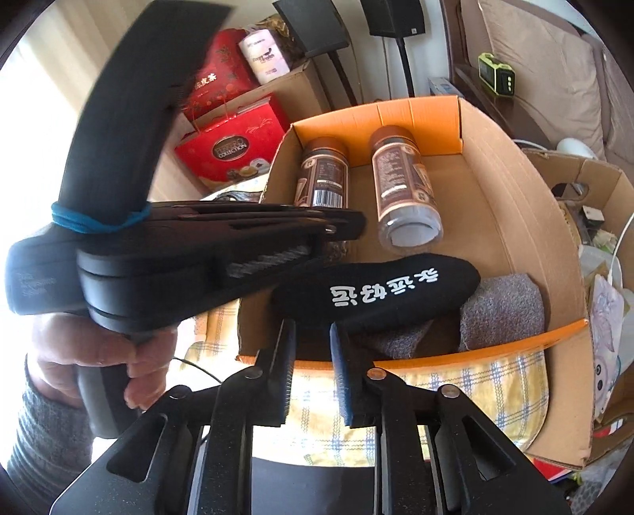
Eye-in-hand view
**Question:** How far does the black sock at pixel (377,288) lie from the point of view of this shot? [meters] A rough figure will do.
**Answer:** 0.20 m

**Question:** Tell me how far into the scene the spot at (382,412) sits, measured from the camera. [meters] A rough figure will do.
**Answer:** 0.06 m

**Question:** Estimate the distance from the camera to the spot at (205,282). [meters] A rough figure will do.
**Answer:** 0.06 m

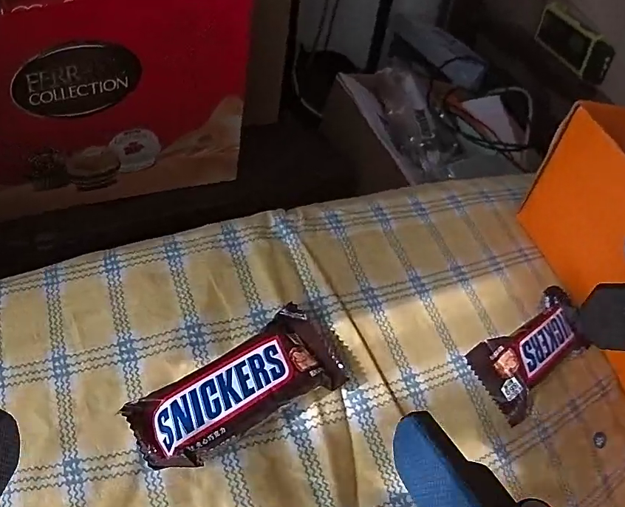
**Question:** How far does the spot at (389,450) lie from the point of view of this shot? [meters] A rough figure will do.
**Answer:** 0.17 m

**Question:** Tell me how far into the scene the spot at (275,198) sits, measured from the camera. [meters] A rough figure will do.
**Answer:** 0.52 m

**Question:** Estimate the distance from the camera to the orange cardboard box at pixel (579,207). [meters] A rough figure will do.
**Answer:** 0.23 m

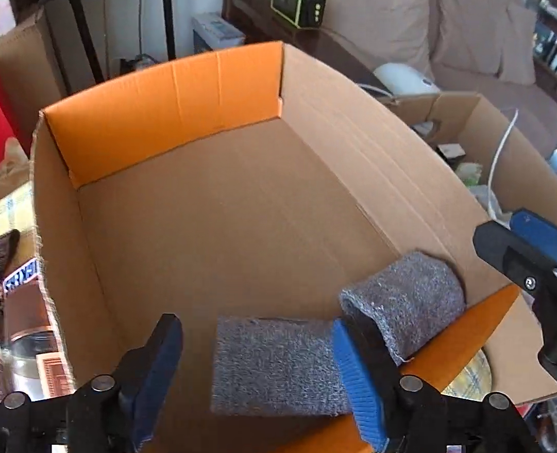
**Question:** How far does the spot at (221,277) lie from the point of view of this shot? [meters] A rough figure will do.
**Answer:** 0.23 m

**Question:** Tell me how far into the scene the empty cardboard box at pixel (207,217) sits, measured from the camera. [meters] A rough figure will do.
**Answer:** 0.26 m

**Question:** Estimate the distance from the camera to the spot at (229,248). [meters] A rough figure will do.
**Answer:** 0.25 m

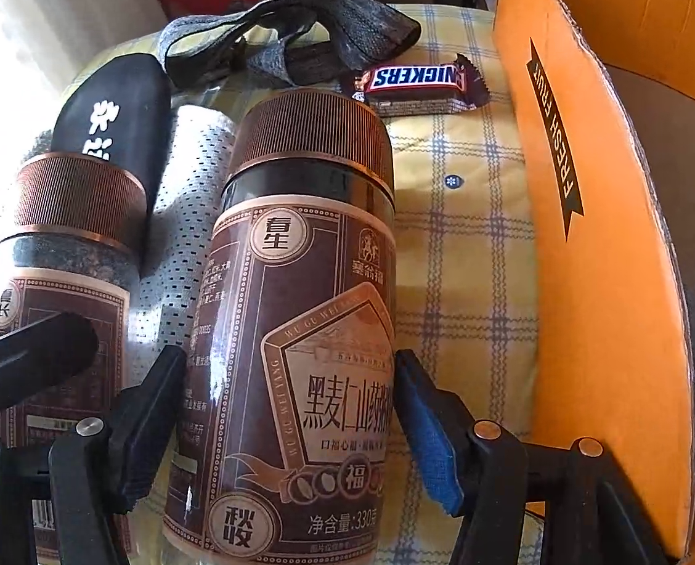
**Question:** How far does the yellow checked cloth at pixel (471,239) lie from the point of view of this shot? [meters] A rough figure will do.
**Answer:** 0.16 m

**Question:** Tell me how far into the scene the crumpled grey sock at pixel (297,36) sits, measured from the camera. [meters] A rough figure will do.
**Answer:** 0.18 m

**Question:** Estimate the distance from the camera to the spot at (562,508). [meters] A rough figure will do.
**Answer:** 0.06 m

